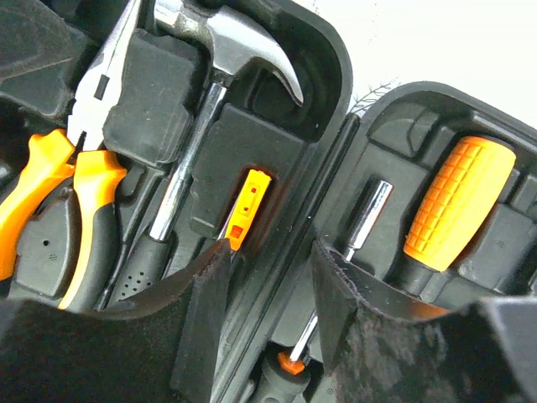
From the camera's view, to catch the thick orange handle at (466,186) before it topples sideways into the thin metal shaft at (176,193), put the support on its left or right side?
left

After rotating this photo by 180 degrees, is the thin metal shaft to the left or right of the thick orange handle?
right

